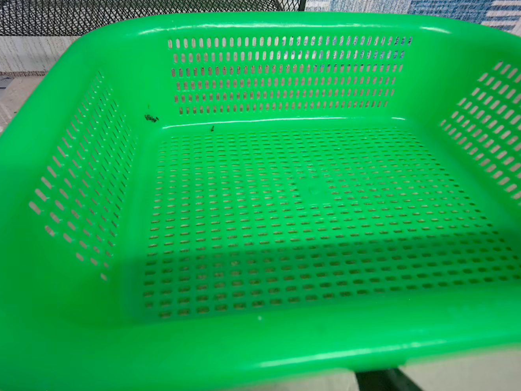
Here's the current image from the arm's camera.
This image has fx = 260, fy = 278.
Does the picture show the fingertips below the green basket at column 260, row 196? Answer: yes
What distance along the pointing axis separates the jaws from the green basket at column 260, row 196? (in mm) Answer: 130 millimetres
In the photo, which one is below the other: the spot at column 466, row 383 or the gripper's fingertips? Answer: the spot at column 466, row 383
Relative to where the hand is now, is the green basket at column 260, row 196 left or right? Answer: right
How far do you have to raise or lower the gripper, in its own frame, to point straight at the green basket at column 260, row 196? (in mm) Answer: 23 millimetres down
